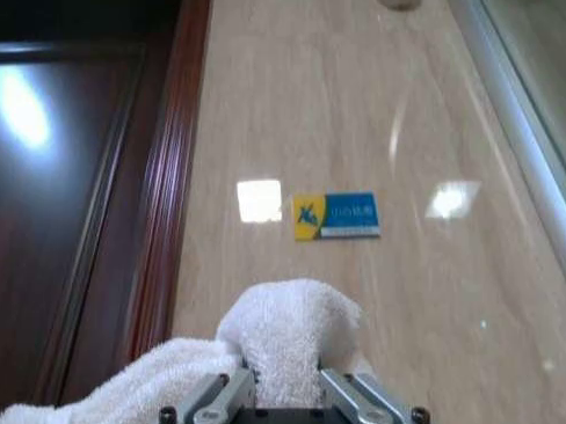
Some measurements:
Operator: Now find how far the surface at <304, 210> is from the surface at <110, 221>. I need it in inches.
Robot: 13.8
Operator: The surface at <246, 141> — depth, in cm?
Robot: 59.1
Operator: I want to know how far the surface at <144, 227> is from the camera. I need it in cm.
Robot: 49.0
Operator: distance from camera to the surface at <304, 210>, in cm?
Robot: 52.0
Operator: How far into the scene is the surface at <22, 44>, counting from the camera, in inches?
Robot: 35.9
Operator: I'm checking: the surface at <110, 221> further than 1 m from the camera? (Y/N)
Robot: N
